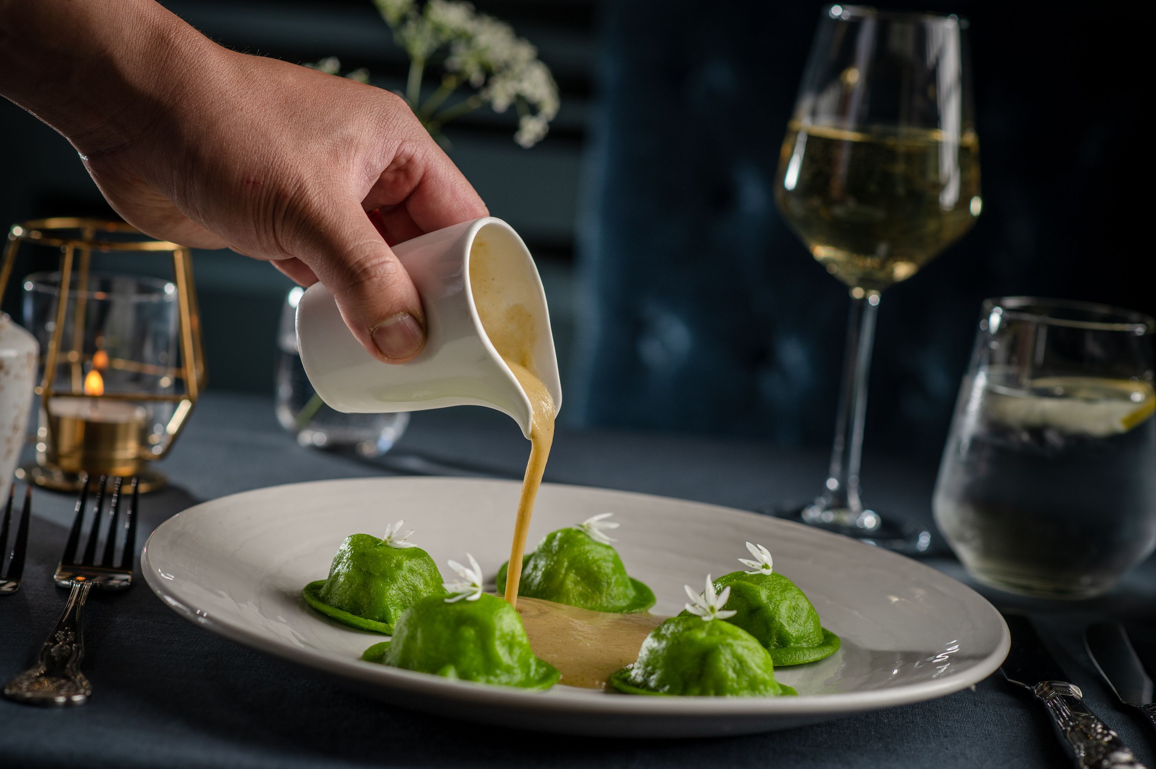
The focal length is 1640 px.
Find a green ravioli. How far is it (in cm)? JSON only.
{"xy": [466, 644], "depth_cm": 47.4}
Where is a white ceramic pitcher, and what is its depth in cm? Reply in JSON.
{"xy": [445, 327], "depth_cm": 52.2}
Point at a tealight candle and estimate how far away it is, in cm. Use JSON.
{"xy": [95, 432], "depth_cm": 68.5}
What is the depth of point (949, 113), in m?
0.742
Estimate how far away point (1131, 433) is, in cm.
64.3
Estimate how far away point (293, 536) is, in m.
0.590
